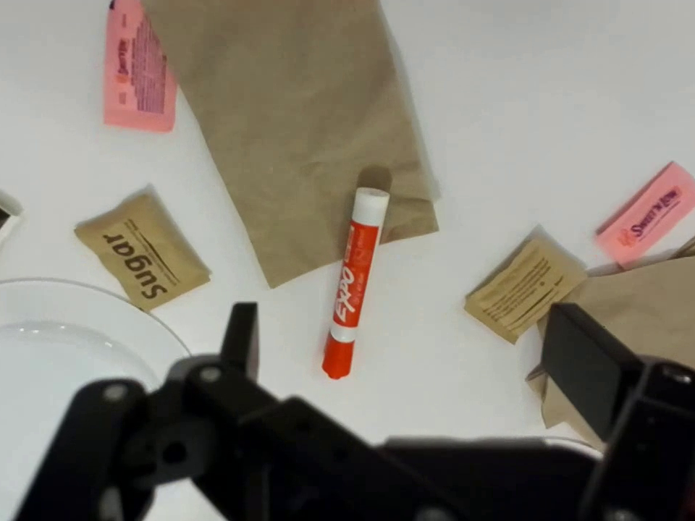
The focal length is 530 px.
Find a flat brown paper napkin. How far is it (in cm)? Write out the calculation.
Position in the image: (296, 116)
Endpoints: (206, 144), (403, 76)
Span in the image = sqrt((403 - 206)**2 + (144 - 76)**2) = 208 px
Physical span ~ 10.9 cm
Depth = focal length * physical span / span in the image = 530 * 10.9 / 208 = 27.8 cm
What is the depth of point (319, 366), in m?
0.343
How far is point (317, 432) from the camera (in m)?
0.090
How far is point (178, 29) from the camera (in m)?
0.255
